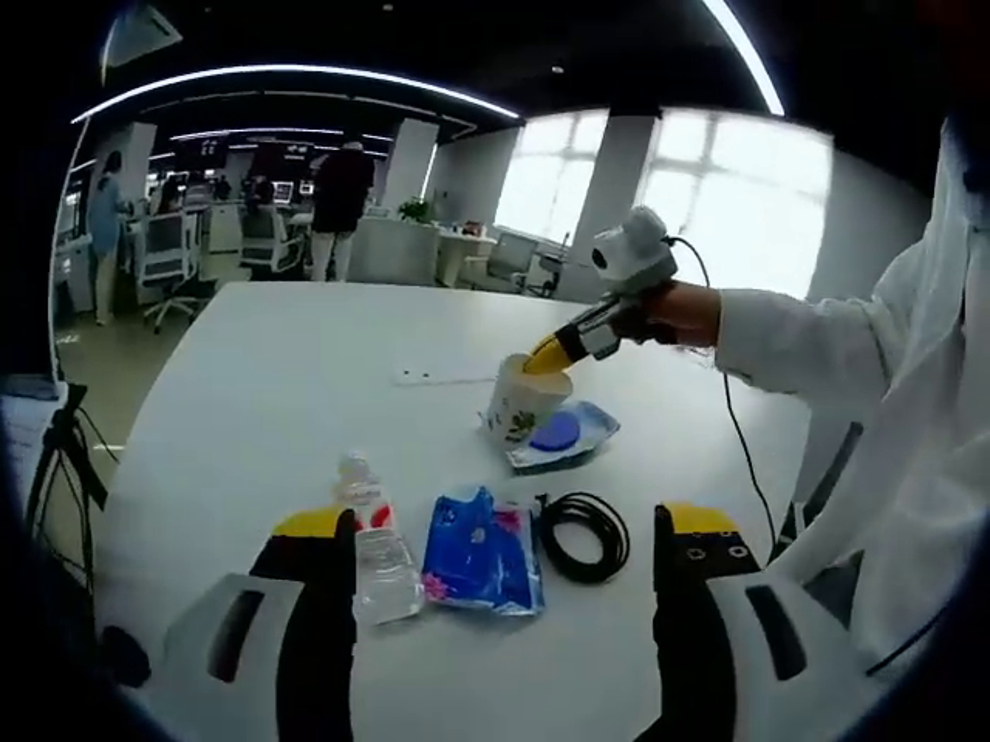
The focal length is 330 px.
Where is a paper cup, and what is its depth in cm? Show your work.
Pixel: (523, 402)
Edges: (497, 379), (544, 421)
Size in pixels = sqrt((544 - 497)^2 + (421 - 379)^2) = 63 px
Real size: about 5.9 cm
Distance from the camera = focal length * real size / size in pixels = 330 * 5.9 / 63 = 30.9 cm
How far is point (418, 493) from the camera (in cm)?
33.5
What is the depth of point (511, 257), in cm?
316.0
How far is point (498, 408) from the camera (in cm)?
30.9
